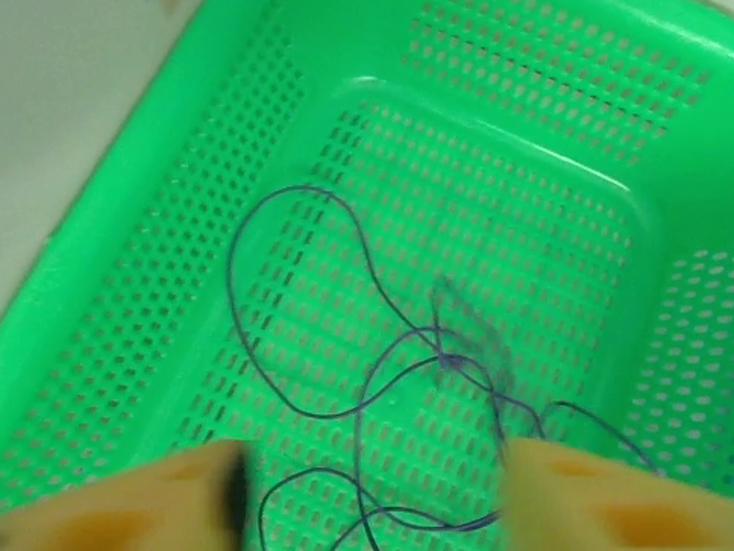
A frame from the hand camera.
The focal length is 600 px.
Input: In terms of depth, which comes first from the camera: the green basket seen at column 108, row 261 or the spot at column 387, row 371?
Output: the green basket seen at column 108, row 261
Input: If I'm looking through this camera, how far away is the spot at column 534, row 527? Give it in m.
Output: 0.084 m
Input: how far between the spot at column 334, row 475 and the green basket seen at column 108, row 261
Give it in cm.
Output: 14.2 cm
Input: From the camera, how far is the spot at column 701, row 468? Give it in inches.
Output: 8.9 in
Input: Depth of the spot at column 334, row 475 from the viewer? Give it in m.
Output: 0.276 m
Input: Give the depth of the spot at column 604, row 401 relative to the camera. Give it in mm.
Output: 289 mm
